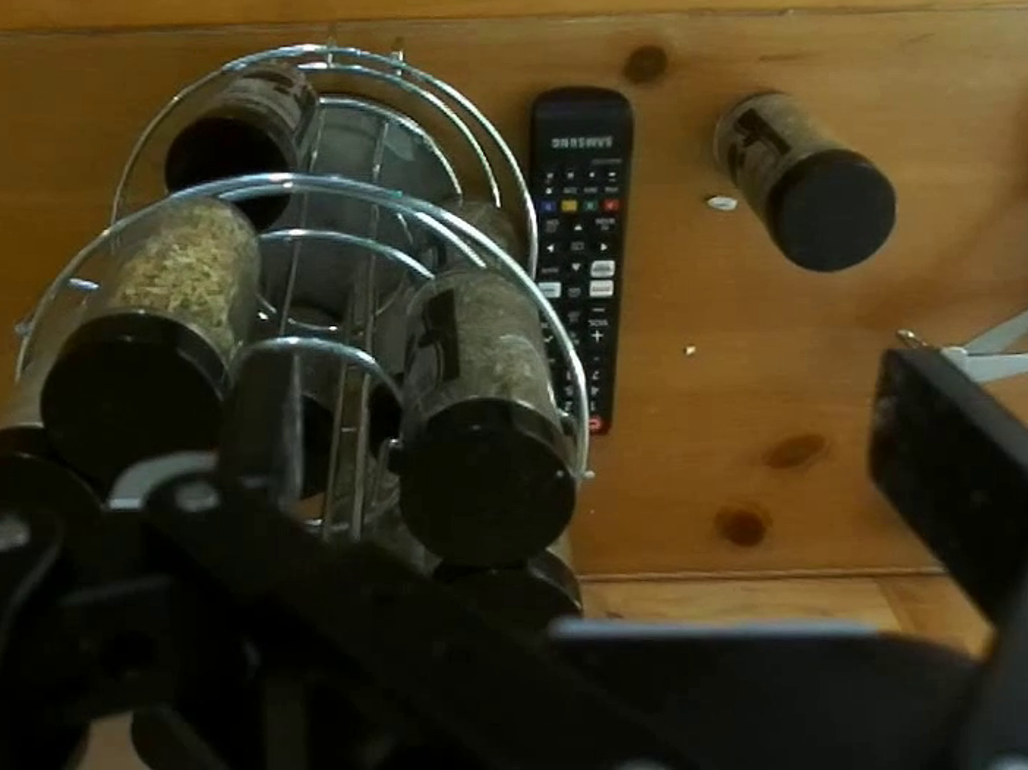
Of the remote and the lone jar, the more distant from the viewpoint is the remote.
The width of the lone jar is 0.038 meters.
